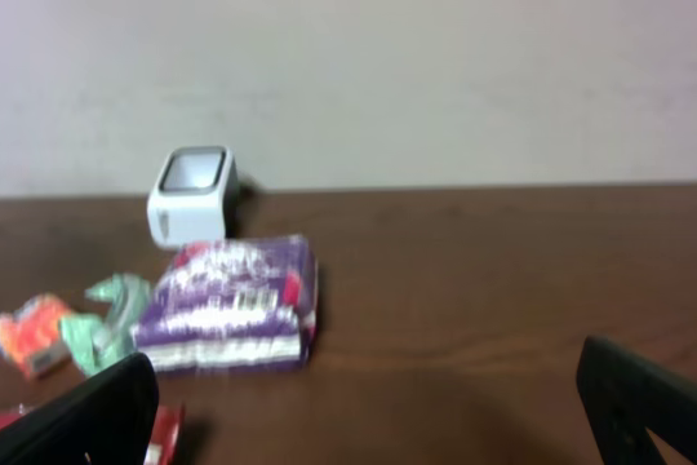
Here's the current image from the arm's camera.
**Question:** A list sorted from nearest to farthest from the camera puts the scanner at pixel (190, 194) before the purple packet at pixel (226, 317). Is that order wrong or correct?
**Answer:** wrong

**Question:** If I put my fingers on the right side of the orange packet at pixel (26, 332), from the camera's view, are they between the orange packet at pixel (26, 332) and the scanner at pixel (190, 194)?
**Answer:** yes

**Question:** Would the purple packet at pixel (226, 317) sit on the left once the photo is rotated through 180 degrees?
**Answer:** no

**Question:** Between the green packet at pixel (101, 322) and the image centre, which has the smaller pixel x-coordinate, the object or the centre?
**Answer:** the object

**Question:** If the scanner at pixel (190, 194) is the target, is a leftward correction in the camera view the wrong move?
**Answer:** no

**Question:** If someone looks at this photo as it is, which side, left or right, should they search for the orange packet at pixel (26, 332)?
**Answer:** left

